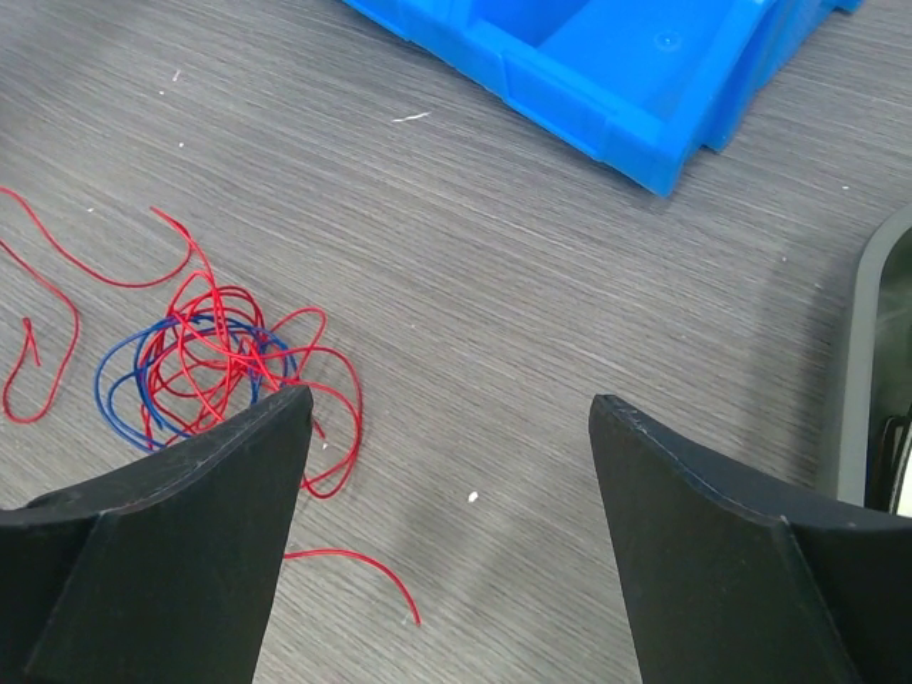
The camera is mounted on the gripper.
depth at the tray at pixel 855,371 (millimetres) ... 205
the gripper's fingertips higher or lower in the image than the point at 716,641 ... higher
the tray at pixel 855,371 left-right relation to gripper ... right
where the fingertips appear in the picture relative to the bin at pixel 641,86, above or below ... below
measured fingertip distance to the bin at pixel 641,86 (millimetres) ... 284
